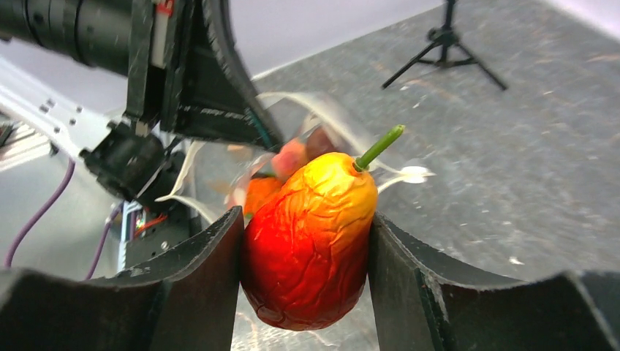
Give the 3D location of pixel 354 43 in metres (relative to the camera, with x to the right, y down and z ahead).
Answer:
(0.093, -0.270, 0.639)

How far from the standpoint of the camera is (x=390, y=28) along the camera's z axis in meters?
0.640

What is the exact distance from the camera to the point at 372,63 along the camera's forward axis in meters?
0.589

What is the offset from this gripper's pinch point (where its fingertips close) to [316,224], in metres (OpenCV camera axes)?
(0.005, 0.000, -0.040)

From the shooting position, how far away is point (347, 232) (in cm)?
11.1

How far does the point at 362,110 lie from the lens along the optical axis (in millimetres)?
526

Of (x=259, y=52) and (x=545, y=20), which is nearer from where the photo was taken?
(x=545, y=20)

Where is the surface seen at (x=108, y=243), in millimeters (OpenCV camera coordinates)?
(-311, 103, 487)

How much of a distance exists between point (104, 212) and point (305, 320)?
0.533 m

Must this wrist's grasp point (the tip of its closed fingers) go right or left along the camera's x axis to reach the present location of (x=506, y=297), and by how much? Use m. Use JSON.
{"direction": "right", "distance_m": 0.029}

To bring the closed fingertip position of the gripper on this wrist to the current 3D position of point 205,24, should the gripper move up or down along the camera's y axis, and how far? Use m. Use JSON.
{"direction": "up", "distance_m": 0.106}

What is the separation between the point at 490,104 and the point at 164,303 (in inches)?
20.79

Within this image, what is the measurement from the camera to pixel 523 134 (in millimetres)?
432

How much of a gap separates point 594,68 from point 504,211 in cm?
29.4

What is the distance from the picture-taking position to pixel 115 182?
1.262 feet

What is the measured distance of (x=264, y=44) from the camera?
26.86 inches

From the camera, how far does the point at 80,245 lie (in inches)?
19.57

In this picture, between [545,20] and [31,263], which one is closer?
[31,263]

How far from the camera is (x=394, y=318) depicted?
0.093 m

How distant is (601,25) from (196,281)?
2.375 feet

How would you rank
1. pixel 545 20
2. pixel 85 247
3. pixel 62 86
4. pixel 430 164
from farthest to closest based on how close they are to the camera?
pixel 62 86
pixel 545 20
pixel 85 247
pixel 430 164

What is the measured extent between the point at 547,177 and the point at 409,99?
0.223m

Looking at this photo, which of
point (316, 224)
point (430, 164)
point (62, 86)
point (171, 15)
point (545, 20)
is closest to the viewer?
point (316, 224)

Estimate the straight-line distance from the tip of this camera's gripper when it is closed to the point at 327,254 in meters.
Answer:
0.042

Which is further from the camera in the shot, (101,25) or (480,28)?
(480,28)

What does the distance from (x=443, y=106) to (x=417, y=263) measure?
1.536ft

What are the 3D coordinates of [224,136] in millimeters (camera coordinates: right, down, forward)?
(-61, -29, 231)
